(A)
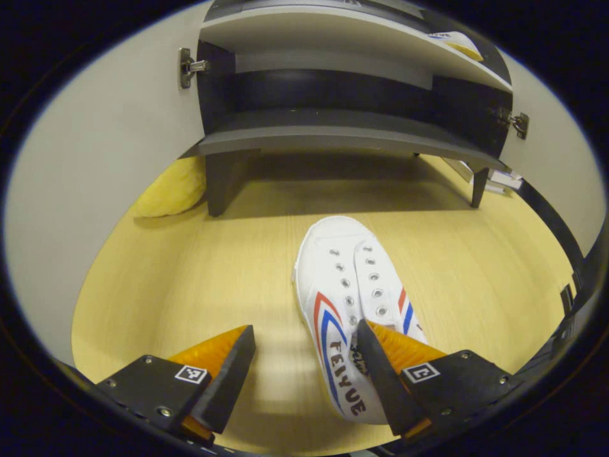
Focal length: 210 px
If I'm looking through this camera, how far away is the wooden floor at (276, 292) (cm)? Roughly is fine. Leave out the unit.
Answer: 19
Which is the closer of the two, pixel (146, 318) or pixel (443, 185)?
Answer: pixel (146, 318)
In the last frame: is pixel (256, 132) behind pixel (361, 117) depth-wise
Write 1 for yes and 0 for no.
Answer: 0
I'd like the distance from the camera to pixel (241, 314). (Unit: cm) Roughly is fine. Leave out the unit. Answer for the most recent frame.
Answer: 17
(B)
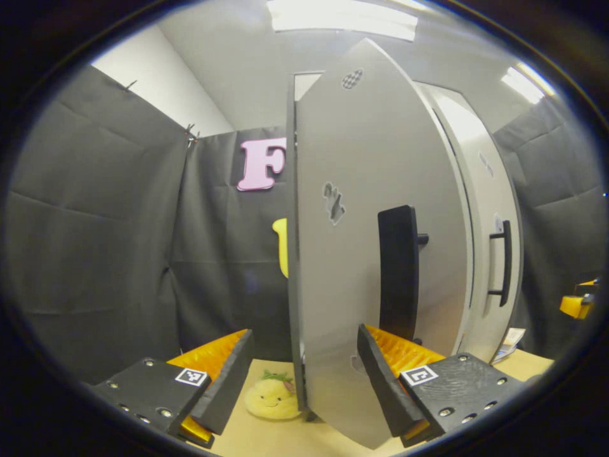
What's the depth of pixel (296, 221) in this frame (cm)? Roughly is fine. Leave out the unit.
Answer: 36
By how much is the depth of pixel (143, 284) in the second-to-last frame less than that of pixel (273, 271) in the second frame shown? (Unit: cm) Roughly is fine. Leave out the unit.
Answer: 68
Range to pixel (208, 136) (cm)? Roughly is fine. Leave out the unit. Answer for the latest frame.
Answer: 105
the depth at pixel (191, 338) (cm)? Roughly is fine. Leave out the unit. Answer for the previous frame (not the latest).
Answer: 15
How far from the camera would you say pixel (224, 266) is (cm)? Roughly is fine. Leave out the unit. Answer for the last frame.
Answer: 86
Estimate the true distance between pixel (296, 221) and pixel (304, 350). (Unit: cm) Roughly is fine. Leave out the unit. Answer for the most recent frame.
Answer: 28
